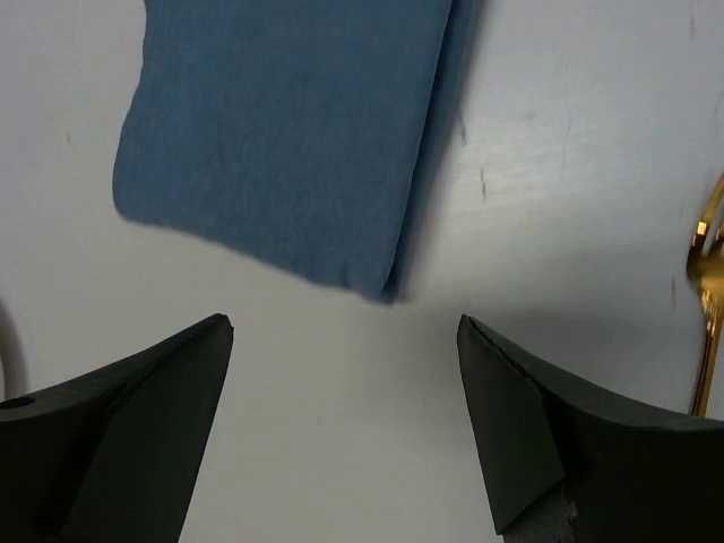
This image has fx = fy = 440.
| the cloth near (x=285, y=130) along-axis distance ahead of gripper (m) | 0.14 |
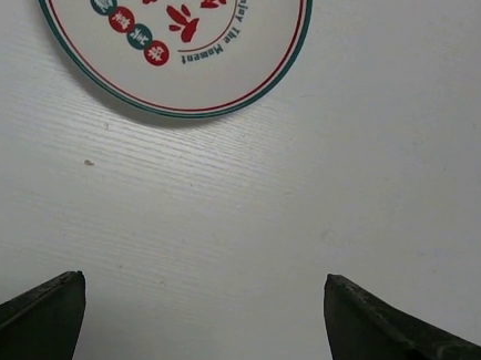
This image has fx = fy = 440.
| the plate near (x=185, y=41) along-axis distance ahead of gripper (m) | 0.24 |
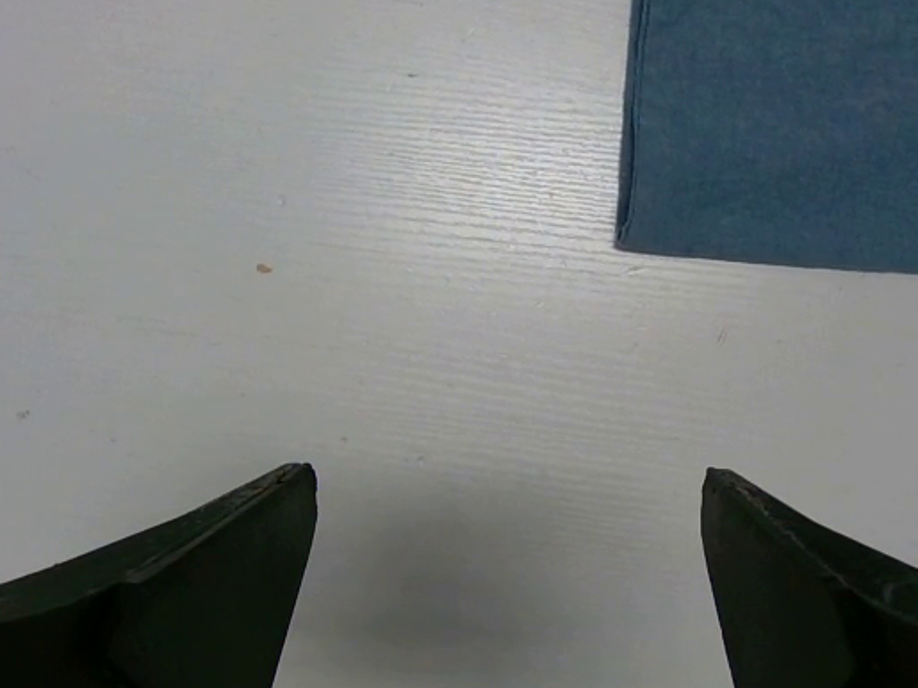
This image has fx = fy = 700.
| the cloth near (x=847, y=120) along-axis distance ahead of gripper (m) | 0.20 |
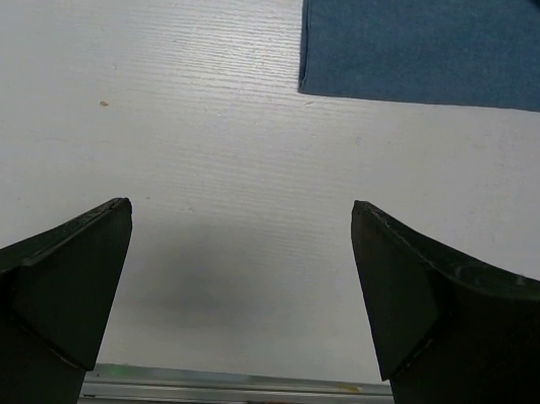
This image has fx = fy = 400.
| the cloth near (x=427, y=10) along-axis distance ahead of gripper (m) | 0.21 |
